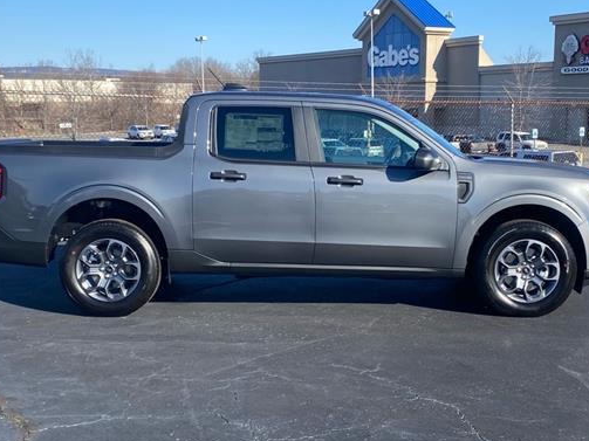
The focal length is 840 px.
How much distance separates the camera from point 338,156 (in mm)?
7074

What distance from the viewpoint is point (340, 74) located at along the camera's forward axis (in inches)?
2332

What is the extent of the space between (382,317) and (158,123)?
49.1 feet

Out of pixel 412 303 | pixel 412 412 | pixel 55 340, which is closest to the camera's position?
pixel 412 412

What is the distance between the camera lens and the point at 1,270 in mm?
9275

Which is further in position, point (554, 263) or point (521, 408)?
point (554, 263)

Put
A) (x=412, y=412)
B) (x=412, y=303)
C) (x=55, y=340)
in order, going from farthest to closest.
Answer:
(x=412, y=303) → (x=55, y=340) → (x=412, y=412)

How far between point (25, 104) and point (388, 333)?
16096 mm

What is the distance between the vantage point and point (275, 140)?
7.13 m

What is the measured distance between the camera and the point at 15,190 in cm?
718

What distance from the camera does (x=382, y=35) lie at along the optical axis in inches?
2260

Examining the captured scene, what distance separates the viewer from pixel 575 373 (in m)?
5.65

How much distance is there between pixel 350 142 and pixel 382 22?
5208cm

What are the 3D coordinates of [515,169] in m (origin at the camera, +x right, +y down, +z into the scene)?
(1.87, -0.44, 7.07)

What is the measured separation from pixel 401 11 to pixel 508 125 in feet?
50.4

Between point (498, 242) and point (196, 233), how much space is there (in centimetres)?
254

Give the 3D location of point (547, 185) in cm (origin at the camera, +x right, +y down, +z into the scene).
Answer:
(212, -29, 700)

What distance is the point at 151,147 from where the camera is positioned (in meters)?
7.37

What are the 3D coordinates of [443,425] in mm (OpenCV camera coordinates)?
(850, 1172, 4747)

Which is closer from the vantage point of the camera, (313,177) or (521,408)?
(521,408)

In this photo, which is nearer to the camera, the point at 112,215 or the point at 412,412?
the point at 412,412

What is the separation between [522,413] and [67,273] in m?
3.99

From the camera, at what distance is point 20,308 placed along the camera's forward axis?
7.56 m
